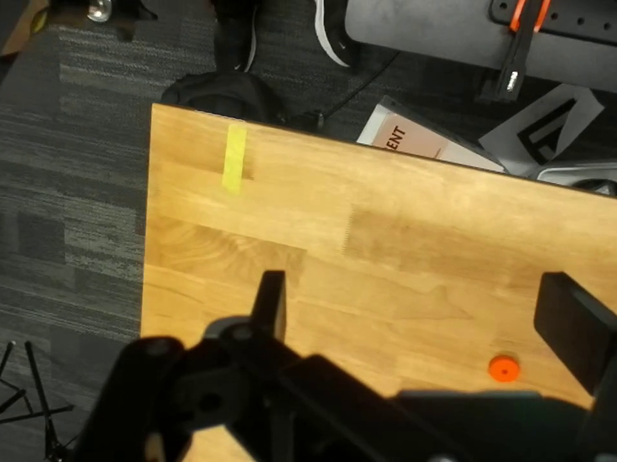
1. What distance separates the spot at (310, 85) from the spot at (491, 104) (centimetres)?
51.1cm
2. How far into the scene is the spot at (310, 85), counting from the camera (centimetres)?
136.9cm
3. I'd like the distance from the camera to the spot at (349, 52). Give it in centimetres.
122.2cm
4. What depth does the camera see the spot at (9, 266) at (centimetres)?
178.2cm
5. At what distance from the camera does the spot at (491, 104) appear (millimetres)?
1287mm
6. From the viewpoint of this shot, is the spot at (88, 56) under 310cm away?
Yes
